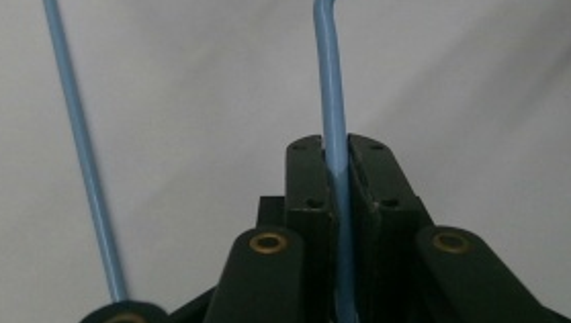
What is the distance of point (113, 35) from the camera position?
16.4 cm

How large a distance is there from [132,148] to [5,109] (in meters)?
0.050

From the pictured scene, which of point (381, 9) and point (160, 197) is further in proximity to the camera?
point (381, 9)

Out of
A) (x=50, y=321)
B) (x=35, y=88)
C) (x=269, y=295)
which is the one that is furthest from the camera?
(x=35, y=88)

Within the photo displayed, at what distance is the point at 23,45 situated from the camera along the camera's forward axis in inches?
6.45

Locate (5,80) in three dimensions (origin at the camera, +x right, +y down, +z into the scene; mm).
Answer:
(-101, -29, 159)

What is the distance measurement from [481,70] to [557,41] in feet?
0.102

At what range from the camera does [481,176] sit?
0.142 metres

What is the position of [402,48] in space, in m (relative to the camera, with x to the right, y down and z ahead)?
(0.042, -0.041, 0.158)

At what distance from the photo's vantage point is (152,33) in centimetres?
16.4

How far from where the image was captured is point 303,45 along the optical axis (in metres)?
0.160

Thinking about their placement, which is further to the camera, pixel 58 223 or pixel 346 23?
pixel 346 23

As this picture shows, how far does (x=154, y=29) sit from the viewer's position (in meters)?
0.164

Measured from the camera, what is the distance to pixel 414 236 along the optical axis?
0.070 metres

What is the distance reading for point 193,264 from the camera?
13.6 centimetres

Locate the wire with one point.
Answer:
(330, 86)

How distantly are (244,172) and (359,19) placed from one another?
0.072m

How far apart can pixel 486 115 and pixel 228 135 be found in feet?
0.286
